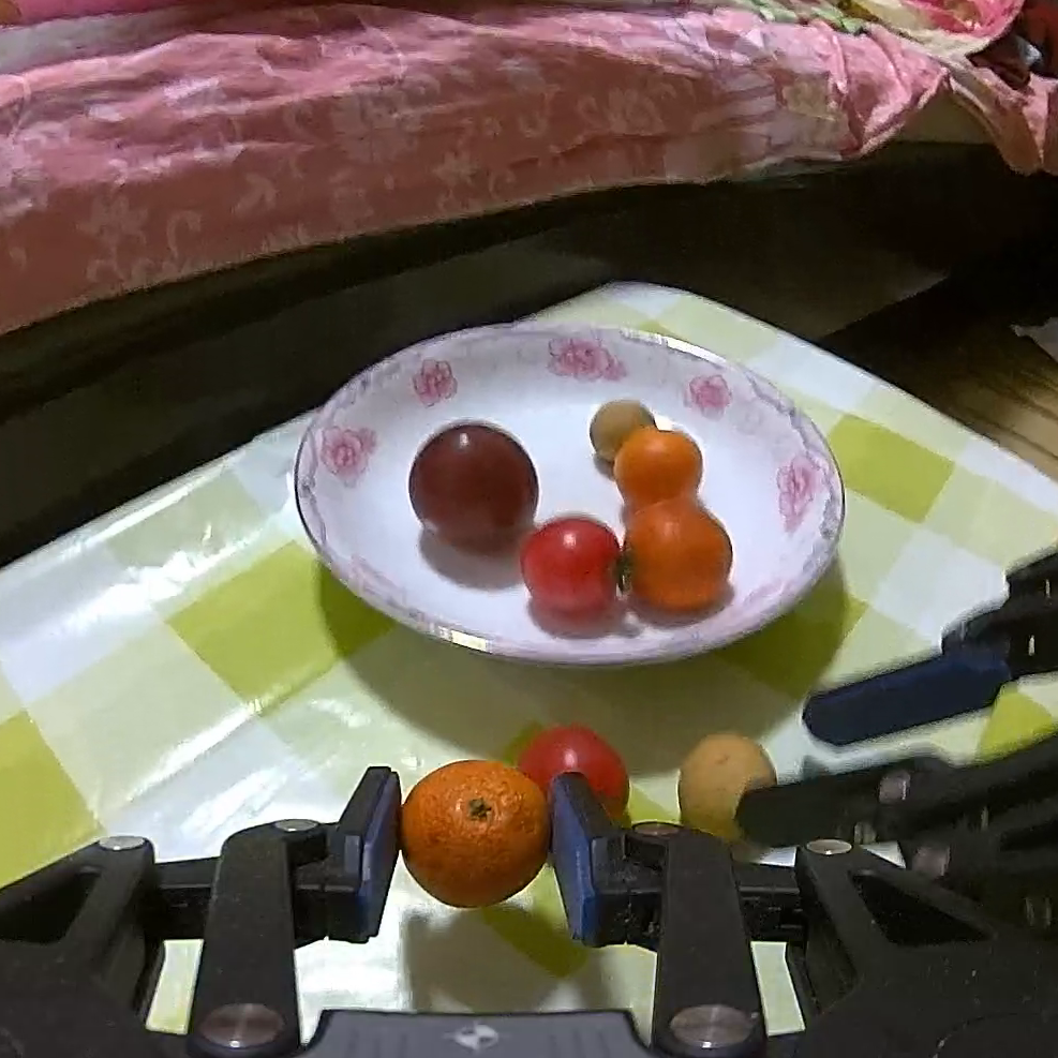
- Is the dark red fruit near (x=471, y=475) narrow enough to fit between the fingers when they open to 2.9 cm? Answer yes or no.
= No
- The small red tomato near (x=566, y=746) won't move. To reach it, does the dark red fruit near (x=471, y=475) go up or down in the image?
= down
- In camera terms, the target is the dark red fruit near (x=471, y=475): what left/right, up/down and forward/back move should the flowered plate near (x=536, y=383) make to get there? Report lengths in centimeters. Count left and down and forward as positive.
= (+2.7, +5.1, -7.8)
